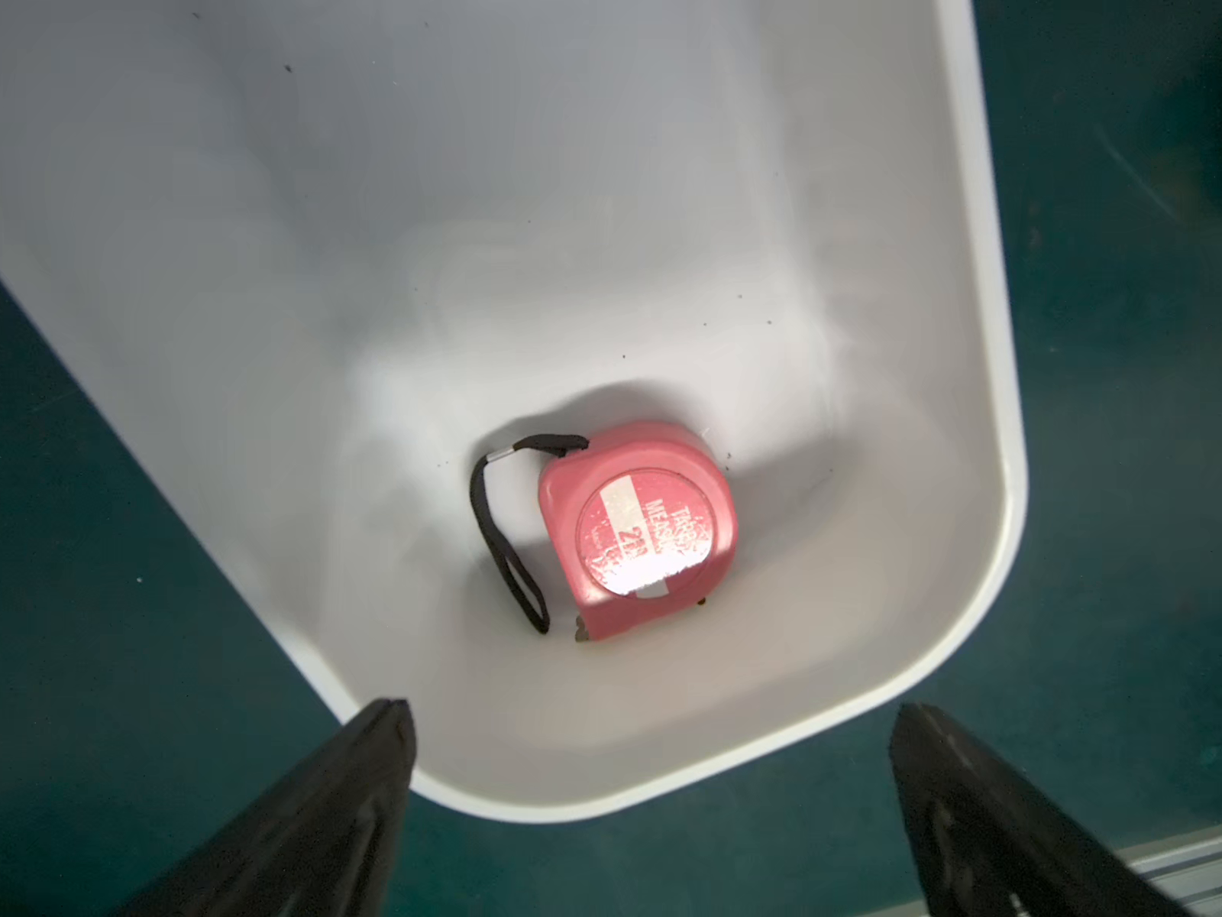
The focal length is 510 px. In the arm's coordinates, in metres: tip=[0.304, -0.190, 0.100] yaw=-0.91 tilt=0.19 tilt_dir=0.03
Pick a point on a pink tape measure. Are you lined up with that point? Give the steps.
Pink tape measure: pixel (634, 488)
Where the gripper would land: (631, 551)
Gap right in the image ≈ 0.001 m
Gap up in the image ≈ 0.019 m
Image right, in the arm's axes = (cos(yaw), sin(yaw)) = (cos(-0.91), sin(-0.91)) = (0.614, -0.790)
Image up, in the arm's axes = (-sin(yaw), cos(yaw)) = (0.790, 0.614)
Move = gap right · image right + gap up · image up = 0.001 · (0.614, -0.790) + 0.019 · (0.790, 0.614) = (0.016, 0.011) m
Target = tip + move = (0.304, -0.190) + (0.016, 0.011) = (0.320, -0.179) m
Length of the move = √(0.016² + 0.011²) = 0.019 m
Lined up (within 0.02 m)? 0.019 < 0.02, so yes
